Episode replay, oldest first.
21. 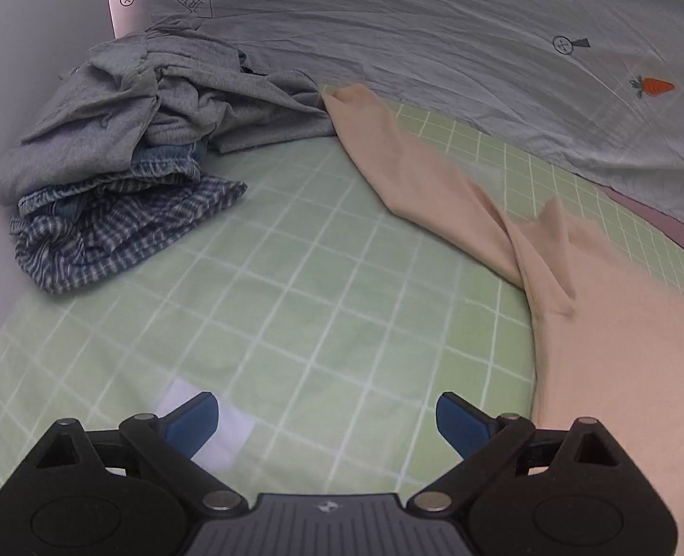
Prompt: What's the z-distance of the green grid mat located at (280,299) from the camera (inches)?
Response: 9.7

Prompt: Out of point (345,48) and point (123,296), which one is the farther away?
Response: point (345,48)

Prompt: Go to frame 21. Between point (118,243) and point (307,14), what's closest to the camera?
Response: point (118,243)

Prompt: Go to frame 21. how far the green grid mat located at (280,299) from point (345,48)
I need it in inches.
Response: 16.9

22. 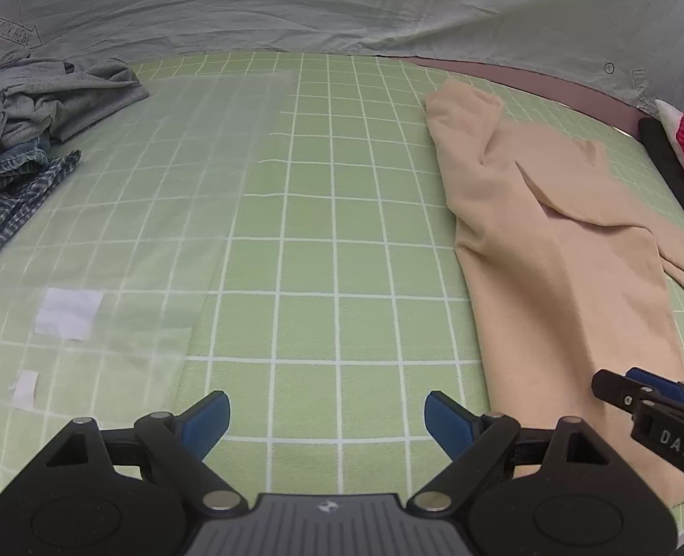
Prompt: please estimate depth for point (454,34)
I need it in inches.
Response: 18.7

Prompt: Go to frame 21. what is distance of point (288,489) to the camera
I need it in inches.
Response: 6.6

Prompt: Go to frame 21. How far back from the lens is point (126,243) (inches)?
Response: 10.1

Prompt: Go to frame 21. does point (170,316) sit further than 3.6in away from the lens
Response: Yes.

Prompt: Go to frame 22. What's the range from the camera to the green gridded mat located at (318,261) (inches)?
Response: 9.8

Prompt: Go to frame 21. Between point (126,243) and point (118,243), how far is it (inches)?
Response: 0.5

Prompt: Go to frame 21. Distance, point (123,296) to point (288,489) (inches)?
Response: 7.2

